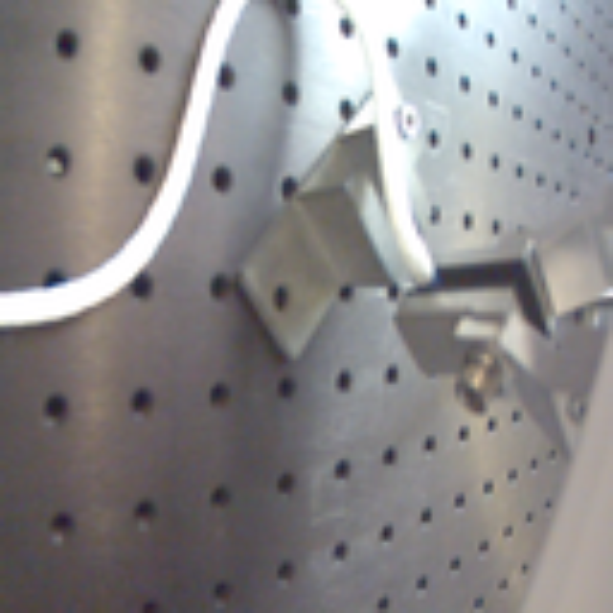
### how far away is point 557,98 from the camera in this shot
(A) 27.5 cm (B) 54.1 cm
(A)

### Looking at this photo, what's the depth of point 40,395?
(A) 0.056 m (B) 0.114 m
(B)

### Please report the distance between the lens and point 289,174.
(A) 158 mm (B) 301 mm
(A)

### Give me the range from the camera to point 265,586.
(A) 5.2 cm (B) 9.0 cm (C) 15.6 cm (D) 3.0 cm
(C)

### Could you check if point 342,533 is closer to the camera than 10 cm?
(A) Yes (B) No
(B)

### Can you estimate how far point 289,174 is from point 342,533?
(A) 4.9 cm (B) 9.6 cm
(B)

